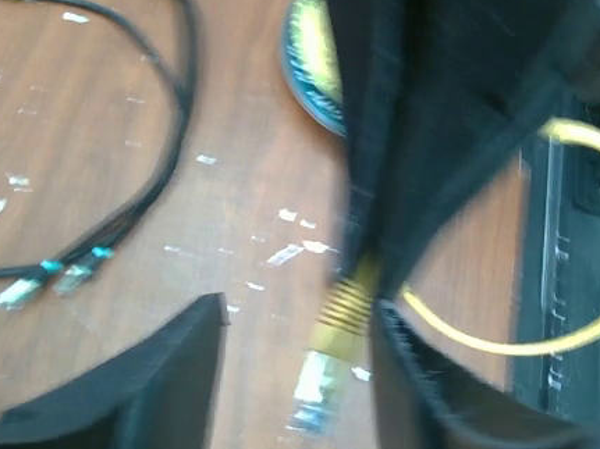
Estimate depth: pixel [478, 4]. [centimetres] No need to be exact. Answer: 8 cm
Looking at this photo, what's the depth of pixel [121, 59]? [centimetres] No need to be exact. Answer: 48 cm
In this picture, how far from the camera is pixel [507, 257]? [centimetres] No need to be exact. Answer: 47 cm
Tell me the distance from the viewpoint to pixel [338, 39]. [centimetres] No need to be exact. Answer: 11 cm
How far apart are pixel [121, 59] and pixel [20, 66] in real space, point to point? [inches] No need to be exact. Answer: 3 in
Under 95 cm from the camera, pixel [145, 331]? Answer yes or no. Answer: yes
